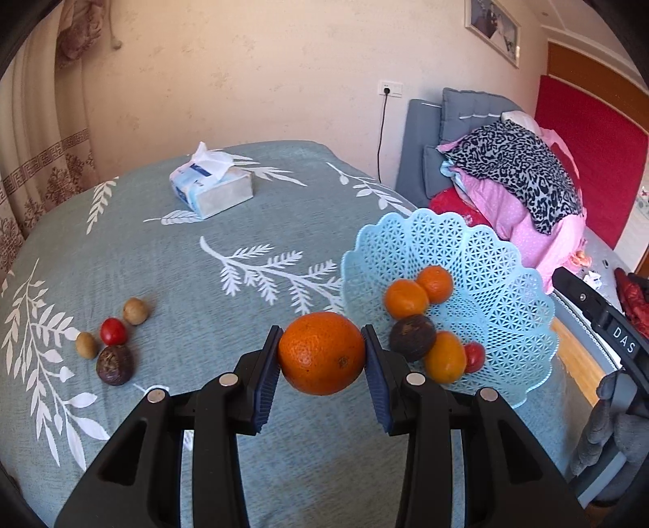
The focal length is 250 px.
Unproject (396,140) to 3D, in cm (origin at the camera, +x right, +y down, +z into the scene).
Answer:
(46.6, -79.7, 137.1)

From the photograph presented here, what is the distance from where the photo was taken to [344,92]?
41.27 inches

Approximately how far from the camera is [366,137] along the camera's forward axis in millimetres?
1282

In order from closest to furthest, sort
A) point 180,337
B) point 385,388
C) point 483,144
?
point 385,388 < point 180,337 < point 483,144

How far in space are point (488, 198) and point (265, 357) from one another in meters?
1.360

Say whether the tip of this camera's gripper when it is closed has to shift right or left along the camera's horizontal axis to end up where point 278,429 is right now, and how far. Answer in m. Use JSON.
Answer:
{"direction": "left", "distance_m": 0.030}

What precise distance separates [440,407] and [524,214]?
4.029 ft

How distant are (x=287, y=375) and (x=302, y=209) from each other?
283 millimetres

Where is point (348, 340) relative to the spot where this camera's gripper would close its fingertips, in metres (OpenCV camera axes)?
(0.011, -0.005, -0.030)

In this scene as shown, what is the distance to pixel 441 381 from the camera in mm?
161

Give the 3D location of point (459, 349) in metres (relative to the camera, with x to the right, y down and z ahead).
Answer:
(0.105, 0.062, 0.163)

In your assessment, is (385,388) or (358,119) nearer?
(385,388)

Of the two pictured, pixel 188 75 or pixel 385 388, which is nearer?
pixel 385 388

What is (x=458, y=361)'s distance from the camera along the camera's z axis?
6.22 inches

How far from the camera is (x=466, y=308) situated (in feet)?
0.748

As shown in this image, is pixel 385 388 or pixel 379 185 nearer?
pixel 385 388

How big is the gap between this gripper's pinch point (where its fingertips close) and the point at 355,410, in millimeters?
81

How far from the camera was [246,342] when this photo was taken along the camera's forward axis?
0.652 ft

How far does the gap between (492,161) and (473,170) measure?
144mm

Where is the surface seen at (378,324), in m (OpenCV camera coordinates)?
(0.049, 0.049, 0.209)

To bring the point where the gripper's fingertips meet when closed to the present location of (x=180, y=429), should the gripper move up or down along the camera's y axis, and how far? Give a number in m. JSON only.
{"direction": "down", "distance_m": 0.020}

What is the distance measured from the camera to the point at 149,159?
81.9cm

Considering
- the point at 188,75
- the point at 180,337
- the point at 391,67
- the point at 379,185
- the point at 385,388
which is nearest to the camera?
the point at 385,388

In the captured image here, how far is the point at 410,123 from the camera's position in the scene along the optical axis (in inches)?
50.72

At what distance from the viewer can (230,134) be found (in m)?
0.951

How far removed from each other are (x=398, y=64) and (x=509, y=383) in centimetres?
156.6

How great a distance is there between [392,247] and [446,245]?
0.069 metres
